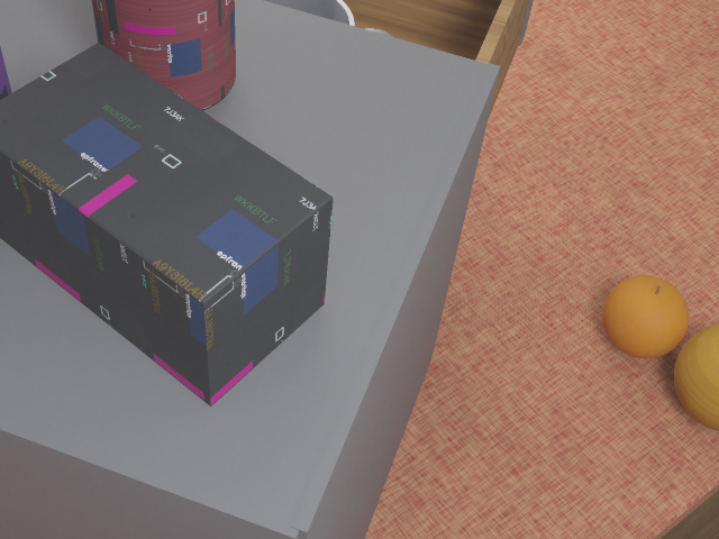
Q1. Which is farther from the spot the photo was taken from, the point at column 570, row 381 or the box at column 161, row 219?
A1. the point at column 570, row 381

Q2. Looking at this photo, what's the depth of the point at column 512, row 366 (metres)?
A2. approximately 0.756 meters

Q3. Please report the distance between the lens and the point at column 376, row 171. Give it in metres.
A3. approximately 0.482 meters

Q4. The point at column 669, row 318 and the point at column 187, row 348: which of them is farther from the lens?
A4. the point at column 669, row 318

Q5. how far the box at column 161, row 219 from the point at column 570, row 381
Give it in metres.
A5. approximately 0.463 meters

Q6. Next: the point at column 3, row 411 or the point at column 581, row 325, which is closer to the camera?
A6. the point at column 3, row 411

